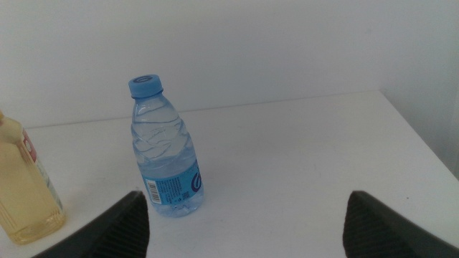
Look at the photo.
Input: How far ahead, along the approach direction, is the tea bottle near (21, 193) from the gripper fingers, in mm?
Output: 211 millimeters ahead.
Input: how much do we shift the wrist sideways to center the fingers on the tea bottle near (21, 193)
Give it in mm.
Output: It's 237 millimeters to the left.
